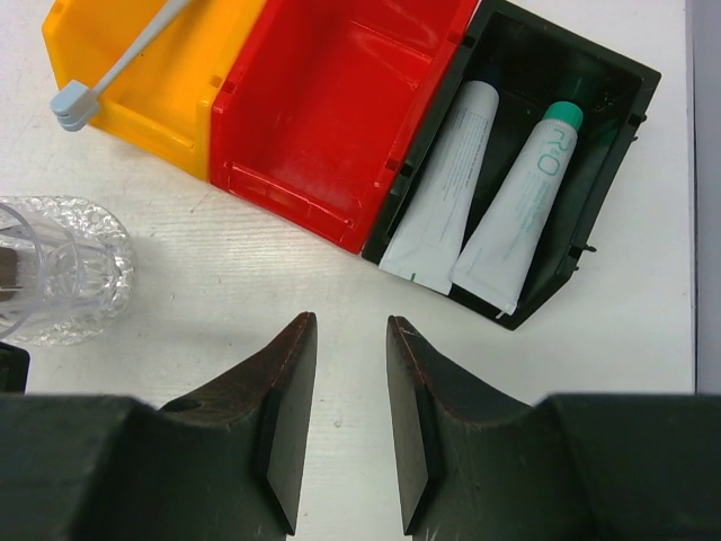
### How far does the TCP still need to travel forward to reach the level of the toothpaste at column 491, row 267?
4.2 in

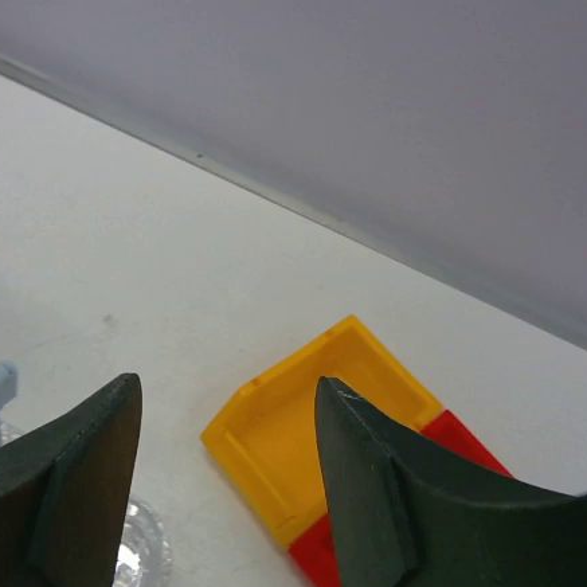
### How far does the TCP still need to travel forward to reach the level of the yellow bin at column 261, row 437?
6.3 in

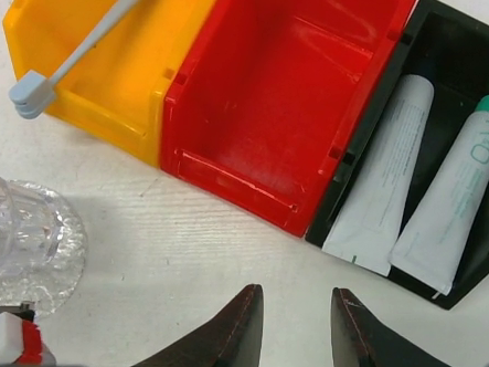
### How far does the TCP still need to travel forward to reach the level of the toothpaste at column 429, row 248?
4.4 in

